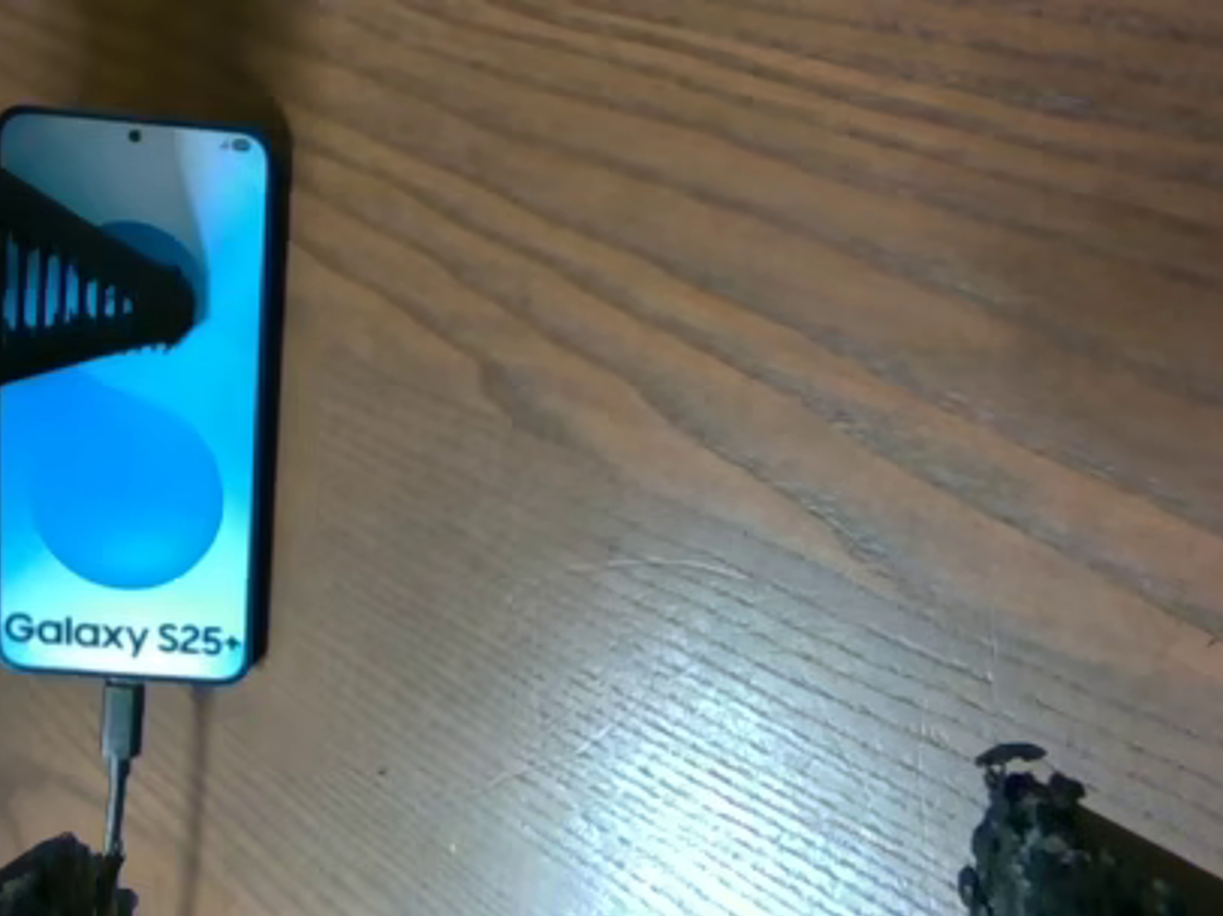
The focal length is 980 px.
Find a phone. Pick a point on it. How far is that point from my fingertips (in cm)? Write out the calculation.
Where the fingertips would meet: at (501, 897), depth ≈ 9.5 cm
Phone: at (140, 432), depth ≈ 27.3 cm
Ahead = object depth − fingertip depth = 27.3 − 9.5 = 17.8 cm
Right of the fingertips ≈ -10.1 cm
Down from the fingertips ≈ -6.4 cm
Straight-line distance = √(ahead² + right² + down²) = √(17.8² + (-10.1)² + (-6.4)²) = 21.4 cm
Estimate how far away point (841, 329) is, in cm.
19.2
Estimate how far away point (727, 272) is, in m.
0.20
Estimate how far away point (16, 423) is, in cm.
27.1
